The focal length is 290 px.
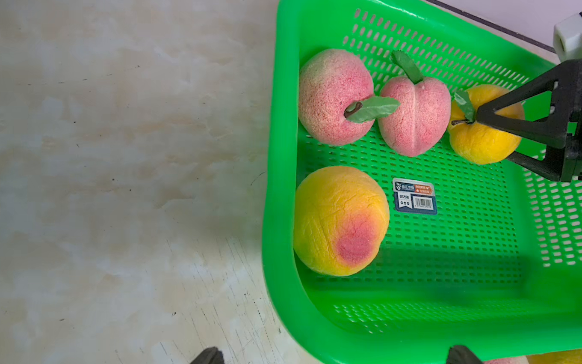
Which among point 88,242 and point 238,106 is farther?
point 238,106

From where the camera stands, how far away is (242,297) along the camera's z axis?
0.729ft

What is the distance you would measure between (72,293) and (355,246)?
183 millimetres

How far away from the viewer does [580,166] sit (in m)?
0.22

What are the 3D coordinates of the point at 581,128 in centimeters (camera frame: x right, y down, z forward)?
(23.6, -4.1, 20.5)

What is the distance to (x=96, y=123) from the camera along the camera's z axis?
239mm

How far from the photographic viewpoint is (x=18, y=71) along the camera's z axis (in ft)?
0.78

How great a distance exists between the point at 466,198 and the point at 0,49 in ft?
1.40

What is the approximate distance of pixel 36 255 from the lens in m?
0.20

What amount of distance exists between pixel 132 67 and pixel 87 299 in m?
0.17

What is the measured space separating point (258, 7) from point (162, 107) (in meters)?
0.15

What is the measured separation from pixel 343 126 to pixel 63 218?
0.20 metres

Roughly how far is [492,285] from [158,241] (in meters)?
0.33

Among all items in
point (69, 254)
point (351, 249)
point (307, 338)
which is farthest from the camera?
point (69, 254)

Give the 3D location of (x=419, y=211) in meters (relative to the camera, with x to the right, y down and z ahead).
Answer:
(0.136, 0.029, 0.285)

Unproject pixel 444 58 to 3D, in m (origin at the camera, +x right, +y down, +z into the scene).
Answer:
(0.152, -0.113, 0.272)

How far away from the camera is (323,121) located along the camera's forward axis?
0.765 ft

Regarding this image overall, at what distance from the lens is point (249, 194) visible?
0.25m

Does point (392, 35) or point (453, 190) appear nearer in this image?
point (392, 35)

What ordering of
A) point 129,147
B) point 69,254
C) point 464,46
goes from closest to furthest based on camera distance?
point 69,254 → point 129,147 → point 464,46

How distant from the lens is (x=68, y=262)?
20.5 cm

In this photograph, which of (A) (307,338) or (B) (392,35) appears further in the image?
(B) (392,35)

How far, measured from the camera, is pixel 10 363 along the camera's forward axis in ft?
0.60
